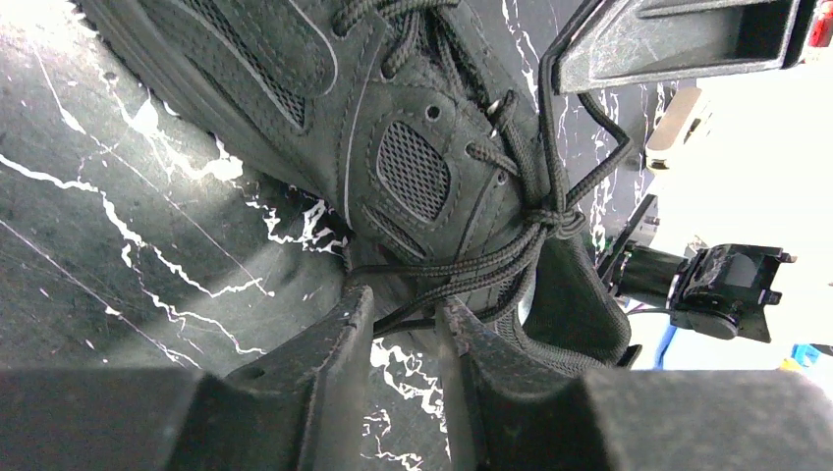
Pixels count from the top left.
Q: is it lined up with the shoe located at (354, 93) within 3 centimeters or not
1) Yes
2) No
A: 2) No
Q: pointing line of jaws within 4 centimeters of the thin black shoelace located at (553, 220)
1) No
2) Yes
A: 1) No
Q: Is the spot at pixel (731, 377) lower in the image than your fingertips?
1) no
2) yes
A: 2) yes
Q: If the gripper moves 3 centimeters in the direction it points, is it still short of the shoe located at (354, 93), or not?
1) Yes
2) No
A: 2) No
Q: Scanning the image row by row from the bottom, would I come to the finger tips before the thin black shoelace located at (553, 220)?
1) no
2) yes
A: 2) yes
